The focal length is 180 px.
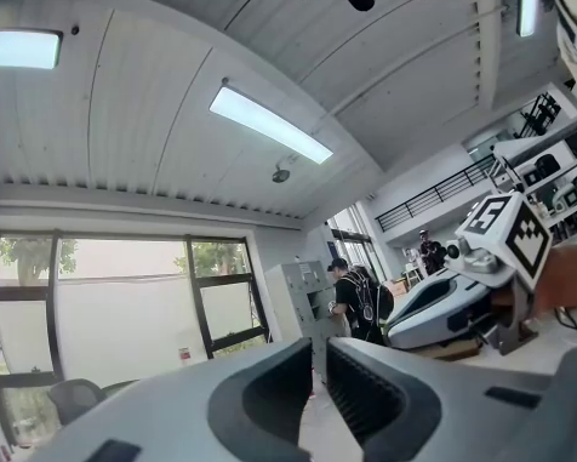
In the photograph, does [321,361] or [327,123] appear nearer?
[327,123]

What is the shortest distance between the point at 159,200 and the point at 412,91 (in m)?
3.26

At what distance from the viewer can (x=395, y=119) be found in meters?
1.90

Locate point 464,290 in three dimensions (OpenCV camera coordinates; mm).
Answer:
(167, 55, 121)

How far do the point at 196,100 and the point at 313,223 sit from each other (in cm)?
289.9

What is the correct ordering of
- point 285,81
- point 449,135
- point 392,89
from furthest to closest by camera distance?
point 449,135
point 392,89
point 285,81

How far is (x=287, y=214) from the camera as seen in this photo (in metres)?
3.59

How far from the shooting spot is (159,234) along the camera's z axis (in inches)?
91.93

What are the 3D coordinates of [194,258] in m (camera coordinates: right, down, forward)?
(-1.360, 0.382, 2.525)

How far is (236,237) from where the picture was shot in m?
3.12

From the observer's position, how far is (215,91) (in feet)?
4.23

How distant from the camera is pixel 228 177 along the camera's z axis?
227.1 centimetres

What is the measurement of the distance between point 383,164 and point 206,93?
8.567 feet

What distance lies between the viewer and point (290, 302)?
7.558 feet

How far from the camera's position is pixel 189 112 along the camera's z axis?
1.38 metres

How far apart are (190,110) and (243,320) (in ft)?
8.65

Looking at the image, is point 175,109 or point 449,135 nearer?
point 175,109

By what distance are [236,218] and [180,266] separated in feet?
3.50

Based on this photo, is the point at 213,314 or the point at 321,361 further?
the point at 213,314

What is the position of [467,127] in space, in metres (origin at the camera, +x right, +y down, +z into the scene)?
(2.618, -1.668, 1.807)

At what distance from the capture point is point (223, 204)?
275.0 cm

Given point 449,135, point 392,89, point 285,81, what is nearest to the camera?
point 285,81

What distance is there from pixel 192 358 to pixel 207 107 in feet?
7.35
